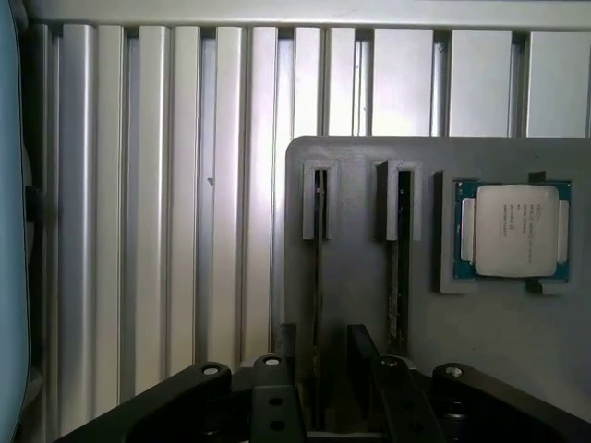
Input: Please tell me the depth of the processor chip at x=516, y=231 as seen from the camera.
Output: approx. 16.5 cm
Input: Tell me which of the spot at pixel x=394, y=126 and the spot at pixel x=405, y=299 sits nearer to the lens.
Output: the spot at pixel x=405, y=299
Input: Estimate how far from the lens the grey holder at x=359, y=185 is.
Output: approx. 18.0 cm
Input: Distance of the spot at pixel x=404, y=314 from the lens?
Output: approx. 16.0 cm
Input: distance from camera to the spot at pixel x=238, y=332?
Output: approx. 19.5 cm
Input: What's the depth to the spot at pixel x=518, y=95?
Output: approx. 18.7 cm
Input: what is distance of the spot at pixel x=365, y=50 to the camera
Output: approx. 18.9 cm
